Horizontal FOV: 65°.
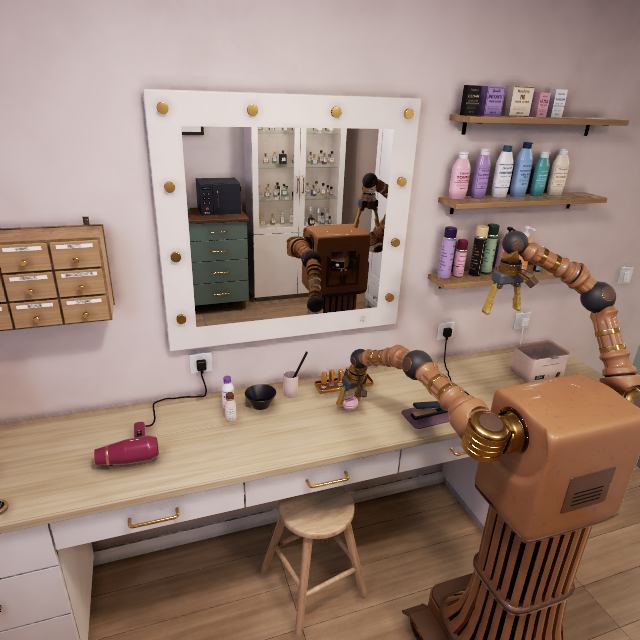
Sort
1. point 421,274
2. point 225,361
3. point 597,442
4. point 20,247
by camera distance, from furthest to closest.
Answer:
point 421,274
point 225,361
point 20,247
point 597,442

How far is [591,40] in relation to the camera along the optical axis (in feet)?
6.221

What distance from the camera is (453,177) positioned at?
6.203 feet

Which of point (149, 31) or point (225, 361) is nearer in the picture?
point (149, 31)

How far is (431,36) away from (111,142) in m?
1.108

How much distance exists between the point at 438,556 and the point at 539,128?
6.144ft

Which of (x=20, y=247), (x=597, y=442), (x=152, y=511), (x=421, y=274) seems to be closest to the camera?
(x=597, y=442)

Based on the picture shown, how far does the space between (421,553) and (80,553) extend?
141.9cm

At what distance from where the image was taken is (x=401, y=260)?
6.507 ft

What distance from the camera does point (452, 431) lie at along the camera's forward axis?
181.6 centimetres

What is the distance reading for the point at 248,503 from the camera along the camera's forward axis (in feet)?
5.430

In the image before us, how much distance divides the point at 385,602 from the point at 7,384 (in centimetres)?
166.2

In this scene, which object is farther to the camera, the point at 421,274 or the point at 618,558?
the point at 618,558

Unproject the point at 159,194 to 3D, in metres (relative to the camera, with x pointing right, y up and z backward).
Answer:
(-0.508, 0.397, -1.585)

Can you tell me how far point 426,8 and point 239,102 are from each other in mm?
704

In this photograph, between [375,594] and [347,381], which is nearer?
[347,381]

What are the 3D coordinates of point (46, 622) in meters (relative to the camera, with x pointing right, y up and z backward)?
(-0.865, -0.957, -1.583)

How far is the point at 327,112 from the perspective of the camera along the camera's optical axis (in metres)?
1.650

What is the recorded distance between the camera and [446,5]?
5.471ft

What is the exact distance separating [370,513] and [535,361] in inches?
42.62

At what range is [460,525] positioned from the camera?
7.930 feet

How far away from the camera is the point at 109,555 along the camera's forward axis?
214.5cm

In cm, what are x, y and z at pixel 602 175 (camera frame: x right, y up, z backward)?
(123.2, 63.0, -218.3)
